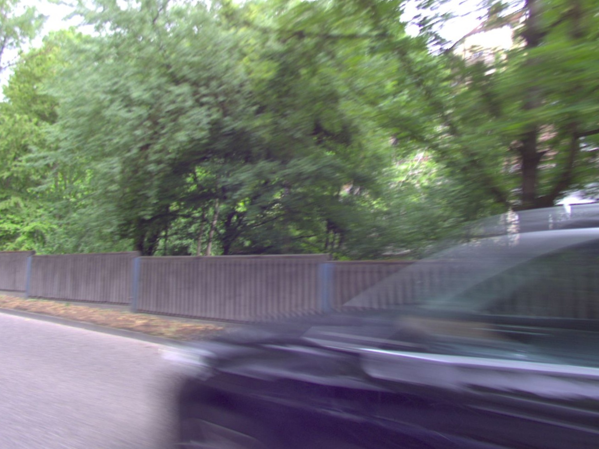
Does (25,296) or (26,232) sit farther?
(26,232)

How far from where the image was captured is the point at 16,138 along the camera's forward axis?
2170cm

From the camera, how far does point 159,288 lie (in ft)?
24.9

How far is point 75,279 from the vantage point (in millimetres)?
9118

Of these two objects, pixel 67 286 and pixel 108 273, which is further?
pixel 67 286

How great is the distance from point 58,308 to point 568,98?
9200 millimetres

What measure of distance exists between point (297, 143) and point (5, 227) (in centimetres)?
1825

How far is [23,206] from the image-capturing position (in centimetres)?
2161

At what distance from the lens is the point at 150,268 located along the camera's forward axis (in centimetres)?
773

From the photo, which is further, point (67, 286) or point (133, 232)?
point (133, 232)

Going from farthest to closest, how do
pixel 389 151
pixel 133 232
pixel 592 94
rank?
1. pixel 133 232
2. pixel 389 151
3. pixel 592 94

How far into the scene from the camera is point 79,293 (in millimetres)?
8973

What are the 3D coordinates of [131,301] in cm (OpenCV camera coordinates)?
(-303, 136, 792)

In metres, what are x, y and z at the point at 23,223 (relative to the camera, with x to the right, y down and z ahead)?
(-13.95, -0.06, 21.85)

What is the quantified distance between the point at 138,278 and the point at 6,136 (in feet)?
60.9

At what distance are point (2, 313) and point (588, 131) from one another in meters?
11.7

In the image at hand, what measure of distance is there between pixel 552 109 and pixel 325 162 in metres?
4.33

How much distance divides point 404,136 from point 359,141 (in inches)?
184

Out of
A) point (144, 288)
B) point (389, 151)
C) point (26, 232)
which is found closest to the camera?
point (144, 288)

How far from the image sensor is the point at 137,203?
35.8 feet

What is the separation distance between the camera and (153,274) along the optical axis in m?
7.75

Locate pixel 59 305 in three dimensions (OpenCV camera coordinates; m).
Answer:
(-5.10, 1.67, 9.23)

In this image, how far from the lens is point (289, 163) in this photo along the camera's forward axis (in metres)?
10.3
